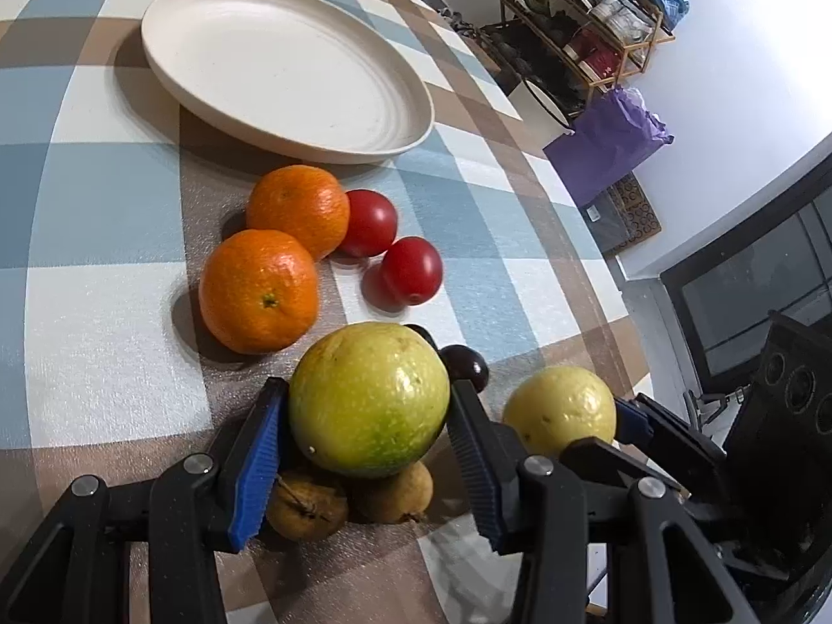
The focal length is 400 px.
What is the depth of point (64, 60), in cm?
14.5
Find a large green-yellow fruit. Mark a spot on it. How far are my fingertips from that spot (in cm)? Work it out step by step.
Where the fingertips would meet: at (367, 388), depth ≈ 13.1 cm
Large green-yellow fruit: at (370, 407), depth ≈ 9.6 cm
Forward = object depth - fingertip depth = 9.6 - 13.1 = -3.5 cm
Right of the fingertips ≈ 0.1 cm
Down from the fingertips ≈ -0.4 cm
Total distance = √(forward² + right² + down²) = √((-3.5)² + 0.1² + (-0.4)²) = 3.5 cm
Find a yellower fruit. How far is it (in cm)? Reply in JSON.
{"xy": [560, 411], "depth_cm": 12.4}
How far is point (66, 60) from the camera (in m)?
0.146
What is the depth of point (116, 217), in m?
0.133
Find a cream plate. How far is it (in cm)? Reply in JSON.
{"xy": [283, 63], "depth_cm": 22.9}
